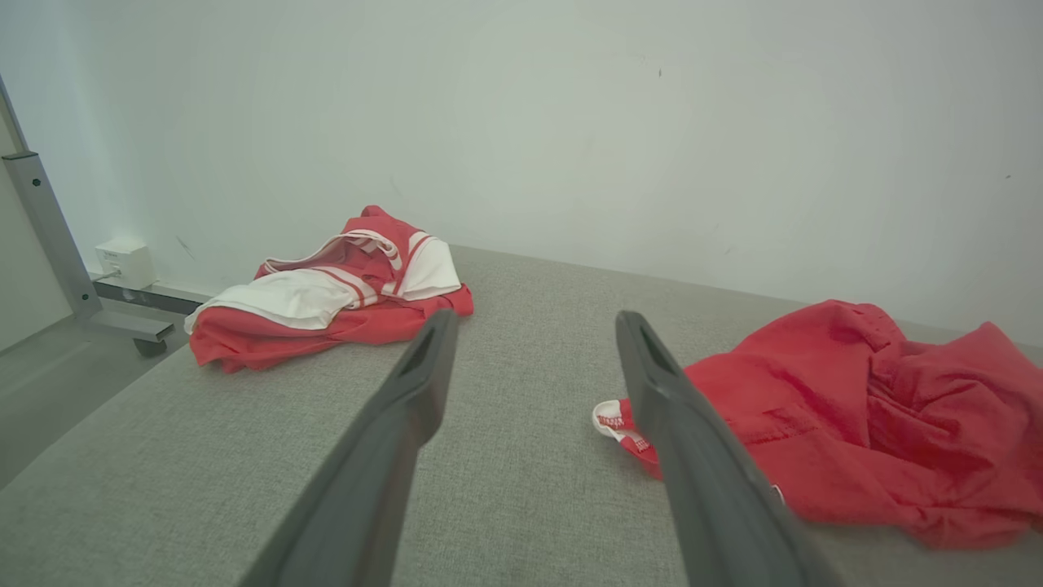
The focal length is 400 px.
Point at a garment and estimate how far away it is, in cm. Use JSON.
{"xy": [356, 294], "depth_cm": 31.9}
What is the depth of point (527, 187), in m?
0.656
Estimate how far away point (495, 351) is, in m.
0.321
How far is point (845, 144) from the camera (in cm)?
57.0
